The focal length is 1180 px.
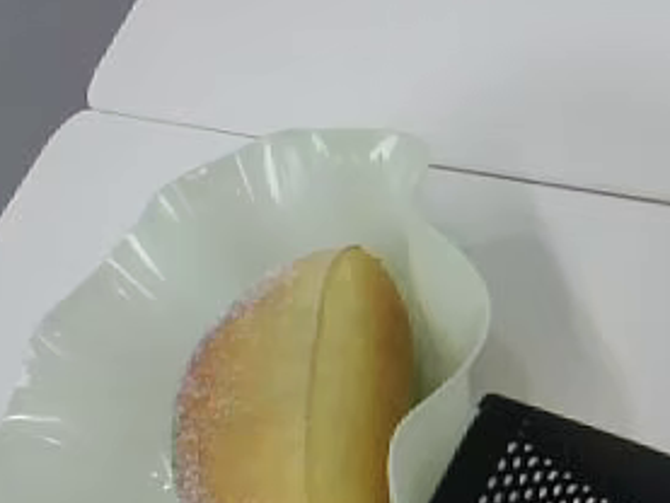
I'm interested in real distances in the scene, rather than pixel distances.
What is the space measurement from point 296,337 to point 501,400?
14.9 cm

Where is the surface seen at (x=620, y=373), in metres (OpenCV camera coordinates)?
(0.076, 0.033, 0.314)

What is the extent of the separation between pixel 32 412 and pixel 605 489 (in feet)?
0.946

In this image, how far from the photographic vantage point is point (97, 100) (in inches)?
27.43

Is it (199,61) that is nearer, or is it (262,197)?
(262,197)

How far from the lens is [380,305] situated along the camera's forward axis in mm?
339

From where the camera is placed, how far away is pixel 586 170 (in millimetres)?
365

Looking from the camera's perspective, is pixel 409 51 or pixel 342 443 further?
pixel 409 51

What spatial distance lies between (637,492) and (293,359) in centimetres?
15.6

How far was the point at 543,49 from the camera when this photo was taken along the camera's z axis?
1.356 ft

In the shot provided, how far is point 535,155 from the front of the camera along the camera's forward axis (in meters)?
0.386

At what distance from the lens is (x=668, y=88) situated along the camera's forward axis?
1.171ft

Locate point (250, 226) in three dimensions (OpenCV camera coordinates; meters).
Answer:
(-0.029, -0.009, 0.413)

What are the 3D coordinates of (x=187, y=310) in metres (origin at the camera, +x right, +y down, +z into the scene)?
(-0.053, 0.022, 0.432)

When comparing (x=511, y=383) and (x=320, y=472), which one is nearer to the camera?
(x=320, y=472)

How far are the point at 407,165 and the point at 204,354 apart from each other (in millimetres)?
80

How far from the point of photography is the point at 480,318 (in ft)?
0.953

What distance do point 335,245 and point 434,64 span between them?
0.341 ft

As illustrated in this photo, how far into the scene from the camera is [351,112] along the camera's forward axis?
48.4 centimetres

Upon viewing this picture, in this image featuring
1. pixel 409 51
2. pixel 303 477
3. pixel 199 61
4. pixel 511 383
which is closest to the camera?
pixel 303 477

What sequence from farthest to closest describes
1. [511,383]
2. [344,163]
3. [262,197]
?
[262,197]
[344,163]
[511,383]

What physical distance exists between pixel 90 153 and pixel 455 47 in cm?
27.6

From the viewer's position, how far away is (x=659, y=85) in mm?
361
